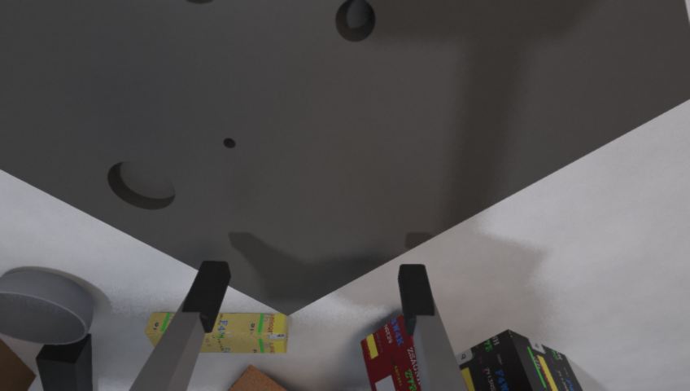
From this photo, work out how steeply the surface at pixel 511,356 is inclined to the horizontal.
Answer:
~90°.
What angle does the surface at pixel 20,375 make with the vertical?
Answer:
~0°.
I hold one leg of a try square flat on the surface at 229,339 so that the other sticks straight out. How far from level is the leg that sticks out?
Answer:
~90°.
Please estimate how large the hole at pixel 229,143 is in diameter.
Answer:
~0.4 cm.
